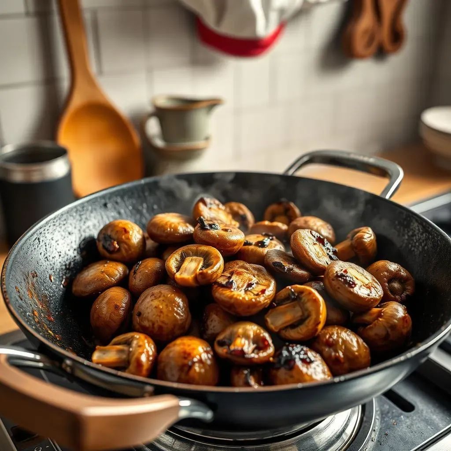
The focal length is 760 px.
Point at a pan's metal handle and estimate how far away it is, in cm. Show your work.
Pixel: (353, 164)
Edge pixels: (297, 158), (403, 175)
Size in the image = √((403 - 297)² + (175 - 158)²) = 107 px
Physical size ≈ 9.2 cm
Depth = focal length × physical size / size in the image = 760 × 9.2 / 107 = 65.3 cm
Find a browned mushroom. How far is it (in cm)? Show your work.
Pixel: (128, 354)
Edge pixels: (92, 354), (156, 354)
Size in the image = 156 - 92 = 64 px
Physical size ≈ 3.9 cm
Depth = focal length × physical size / size in the image = 760 × 3.9 / 64 = 46.3 cm
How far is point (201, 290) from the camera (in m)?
0.529
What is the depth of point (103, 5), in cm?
77.4
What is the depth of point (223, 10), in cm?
76.6
